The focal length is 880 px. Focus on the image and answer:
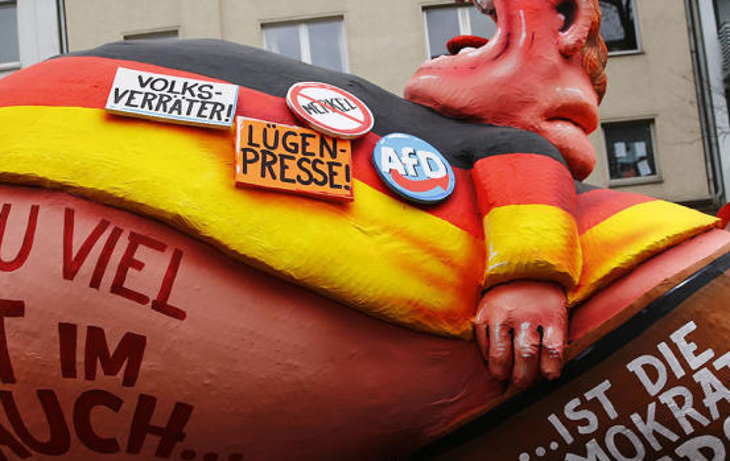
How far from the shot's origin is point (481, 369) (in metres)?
2.11

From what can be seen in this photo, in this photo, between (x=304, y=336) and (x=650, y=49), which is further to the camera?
(x=650, y=49)

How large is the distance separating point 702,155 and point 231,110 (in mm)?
12455

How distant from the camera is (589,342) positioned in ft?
6.83

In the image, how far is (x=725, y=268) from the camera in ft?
7.06

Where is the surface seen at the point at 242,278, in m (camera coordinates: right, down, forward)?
(-0.27, 0.11, 1.98)

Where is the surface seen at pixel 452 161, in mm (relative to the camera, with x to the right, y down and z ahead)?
(230, -180, 2308)

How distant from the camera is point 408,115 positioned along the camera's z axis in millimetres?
2408

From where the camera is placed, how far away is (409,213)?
2.14m

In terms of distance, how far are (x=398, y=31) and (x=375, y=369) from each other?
11779mm

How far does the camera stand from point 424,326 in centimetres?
205

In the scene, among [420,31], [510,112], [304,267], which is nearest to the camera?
[304,267]

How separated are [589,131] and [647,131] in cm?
1170

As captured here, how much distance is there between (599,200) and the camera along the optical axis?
2.39 m

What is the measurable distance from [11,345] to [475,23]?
40.2ft

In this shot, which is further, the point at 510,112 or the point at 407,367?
the point at 510,112

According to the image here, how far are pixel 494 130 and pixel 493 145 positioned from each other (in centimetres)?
8

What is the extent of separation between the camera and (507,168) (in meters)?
2.20

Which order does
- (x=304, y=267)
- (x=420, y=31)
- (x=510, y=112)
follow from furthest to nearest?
(x=420, y=31) > (x=510, y=112) > (x=304, y=267)

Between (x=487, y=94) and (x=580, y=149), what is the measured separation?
1.01ft

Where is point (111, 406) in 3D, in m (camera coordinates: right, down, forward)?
(-0.55, 0.39, 1.96)

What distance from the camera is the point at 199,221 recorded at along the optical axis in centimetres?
194

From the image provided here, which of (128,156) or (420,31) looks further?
(420,31)
